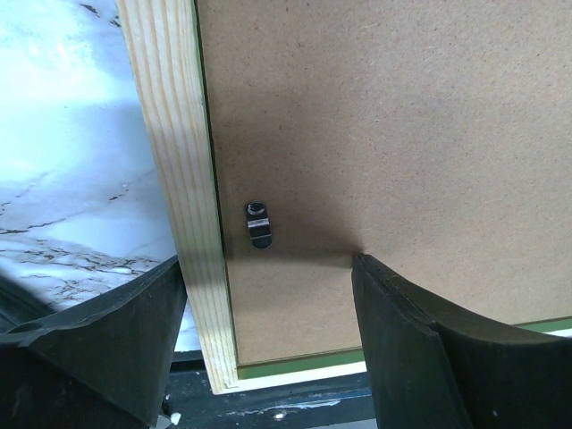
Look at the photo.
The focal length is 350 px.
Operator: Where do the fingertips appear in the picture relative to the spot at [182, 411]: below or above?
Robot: above
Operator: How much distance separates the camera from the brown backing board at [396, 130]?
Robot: 11.8 cm
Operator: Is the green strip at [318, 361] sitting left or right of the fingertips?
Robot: right
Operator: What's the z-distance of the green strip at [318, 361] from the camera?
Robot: 19.6 cm
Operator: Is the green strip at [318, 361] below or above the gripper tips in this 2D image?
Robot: below
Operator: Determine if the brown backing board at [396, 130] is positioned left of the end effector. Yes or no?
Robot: no
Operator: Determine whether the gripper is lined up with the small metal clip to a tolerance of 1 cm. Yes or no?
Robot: no
